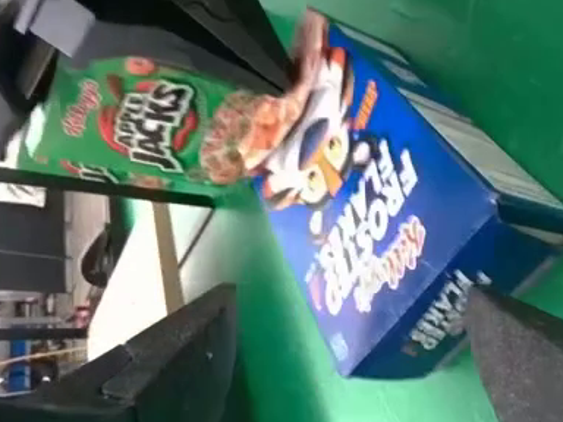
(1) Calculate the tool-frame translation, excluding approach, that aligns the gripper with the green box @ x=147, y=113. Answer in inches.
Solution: Left by 3.3 inches / up by 1.1 inches
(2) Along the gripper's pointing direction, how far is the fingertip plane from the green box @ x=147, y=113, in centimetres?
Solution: 12.3 centimetres
